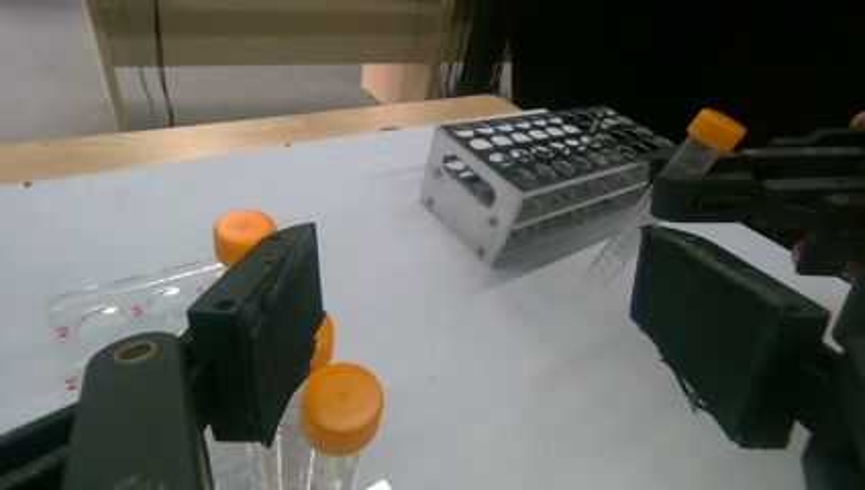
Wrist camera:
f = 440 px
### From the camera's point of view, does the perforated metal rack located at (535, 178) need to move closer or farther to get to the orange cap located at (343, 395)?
closer

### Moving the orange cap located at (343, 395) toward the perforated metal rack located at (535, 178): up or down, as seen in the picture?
up

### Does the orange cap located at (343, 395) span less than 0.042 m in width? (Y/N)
Y

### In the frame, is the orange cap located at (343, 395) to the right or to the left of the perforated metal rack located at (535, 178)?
left

